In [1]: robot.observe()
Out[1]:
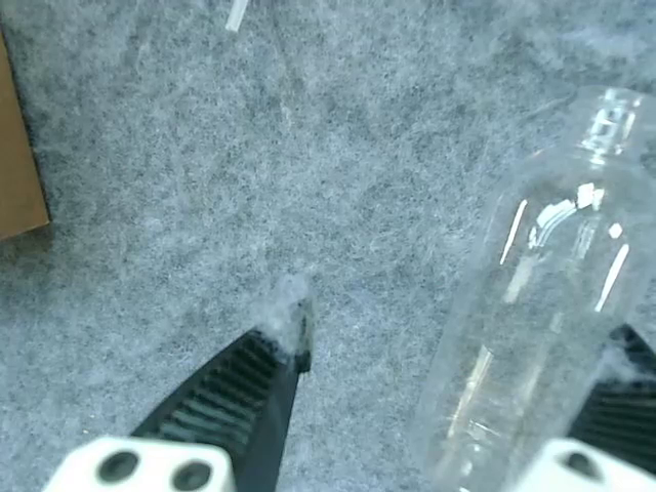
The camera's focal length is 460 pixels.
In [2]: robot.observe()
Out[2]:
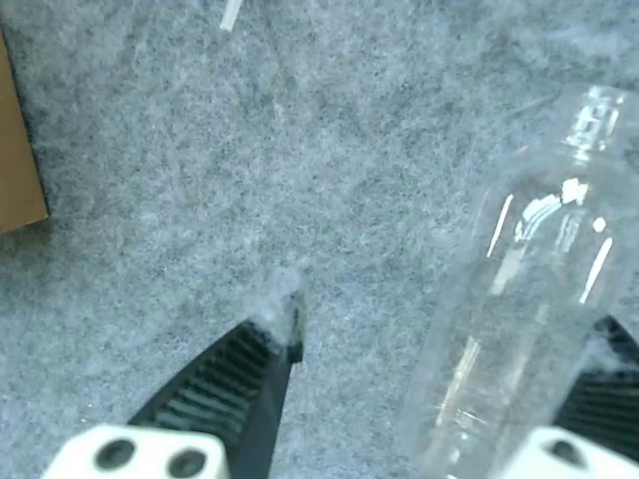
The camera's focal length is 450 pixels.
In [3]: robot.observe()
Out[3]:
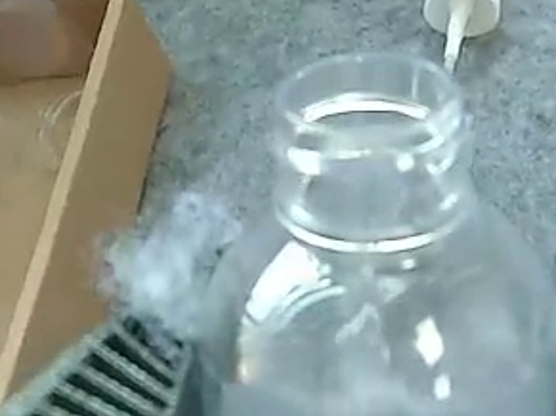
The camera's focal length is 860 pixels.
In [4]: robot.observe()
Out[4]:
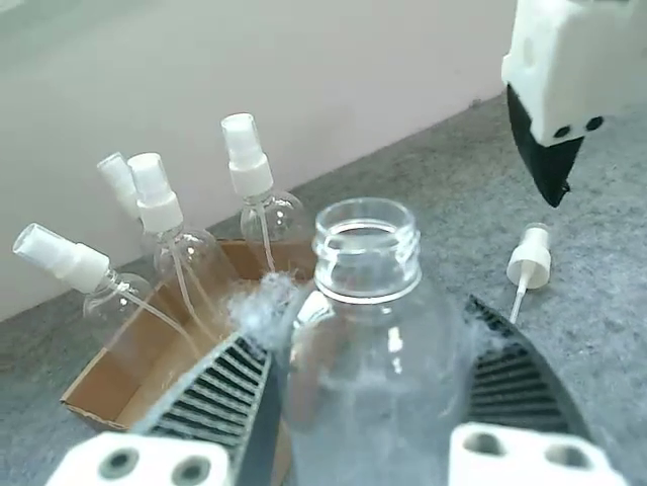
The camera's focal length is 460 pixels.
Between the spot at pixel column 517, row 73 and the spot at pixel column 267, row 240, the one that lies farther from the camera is the spot at pixel column 267, row 240.
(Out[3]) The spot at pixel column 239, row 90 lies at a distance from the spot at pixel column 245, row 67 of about 0.010 meters.
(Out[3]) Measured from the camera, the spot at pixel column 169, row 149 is 0.289 meters away.
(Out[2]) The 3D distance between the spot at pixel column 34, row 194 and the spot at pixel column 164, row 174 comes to 0.045 meters.
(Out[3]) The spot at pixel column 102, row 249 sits 0.258 meters from the camera.
